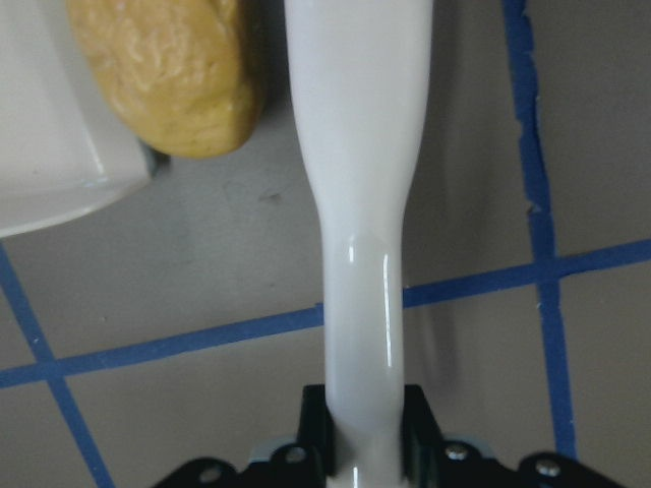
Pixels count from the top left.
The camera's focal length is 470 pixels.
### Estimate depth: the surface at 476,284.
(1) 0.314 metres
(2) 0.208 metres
2

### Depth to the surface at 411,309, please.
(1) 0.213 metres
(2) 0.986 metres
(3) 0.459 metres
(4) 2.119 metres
1

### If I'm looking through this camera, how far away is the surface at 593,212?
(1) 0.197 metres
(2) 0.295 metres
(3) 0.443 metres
1

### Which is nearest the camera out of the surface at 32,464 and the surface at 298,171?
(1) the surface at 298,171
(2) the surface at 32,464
1

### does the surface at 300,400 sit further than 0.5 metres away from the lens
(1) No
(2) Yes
1

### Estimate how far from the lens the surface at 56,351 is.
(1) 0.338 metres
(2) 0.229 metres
2

